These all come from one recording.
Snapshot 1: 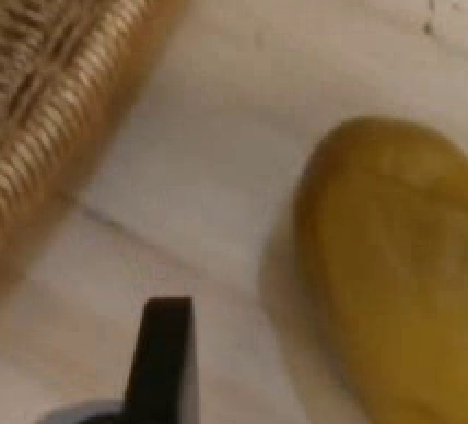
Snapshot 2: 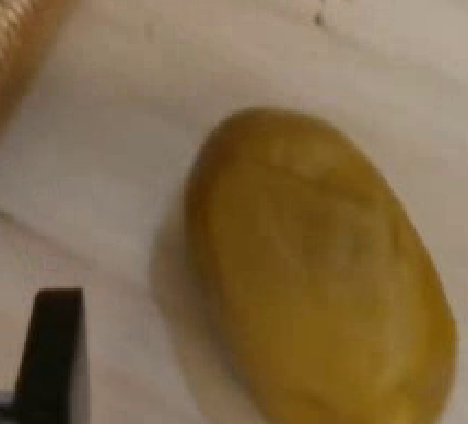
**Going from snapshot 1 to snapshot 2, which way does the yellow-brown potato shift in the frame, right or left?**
Left.

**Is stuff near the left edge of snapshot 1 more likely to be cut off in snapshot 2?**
Yes.

